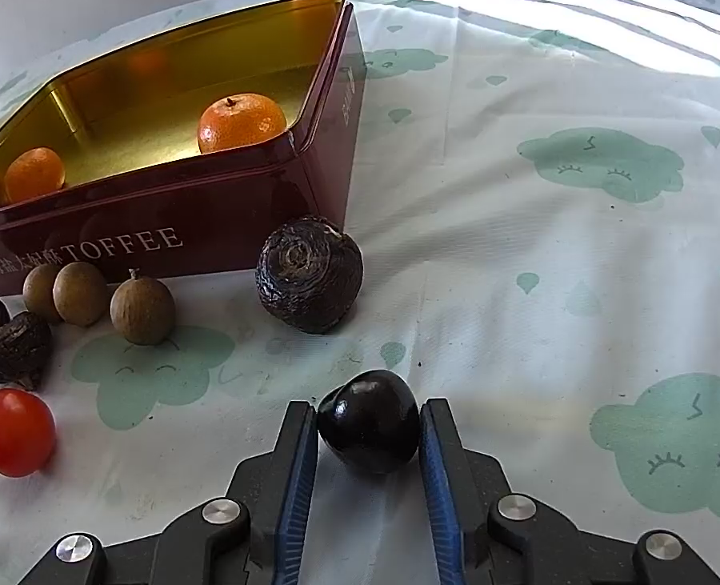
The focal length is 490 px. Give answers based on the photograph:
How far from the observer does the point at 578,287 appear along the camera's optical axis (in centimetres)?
14.6

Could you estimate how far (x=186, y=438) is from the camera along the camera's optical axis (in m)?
0.140

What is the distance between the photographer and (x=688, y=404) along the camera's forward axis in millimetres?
113

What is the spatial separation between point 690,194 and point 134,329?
0.215 meters

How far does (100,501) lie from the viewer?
130 millimetres

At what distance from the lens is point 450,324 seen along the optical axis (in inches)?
5.81

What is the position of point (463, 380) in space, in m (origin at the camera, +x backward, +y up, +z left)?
(-0.135, -0.025, -0.029)

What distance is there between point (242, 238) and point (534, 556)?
0.140 metres

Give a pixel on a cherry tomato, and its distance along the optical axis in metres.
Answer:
(16, 431), 0.129 metres

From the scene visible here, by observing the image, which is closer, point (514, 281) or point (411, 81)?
point (514, 281)

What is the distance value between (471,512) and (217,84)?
314 millimetres

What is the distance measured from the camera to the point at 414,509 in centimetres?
11.4

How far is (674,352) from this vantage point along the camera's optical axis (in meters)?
0.124

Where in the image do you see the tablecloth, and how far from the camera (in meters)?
[650,269], 0.144 meters

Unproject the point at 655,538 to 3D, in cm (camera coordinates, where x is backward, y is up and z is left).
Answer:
(-6.4, -4.1, -5.0)

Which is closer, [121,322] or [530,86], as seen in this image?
[121,322]

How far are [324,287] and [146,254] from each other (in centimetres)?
8.3

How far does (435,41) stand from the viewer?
28.9 centimetres

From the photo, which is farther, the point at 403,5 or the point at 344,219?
the point at 403,5

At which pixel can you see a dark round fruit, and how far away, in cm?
(369, 422), 10.8 cm
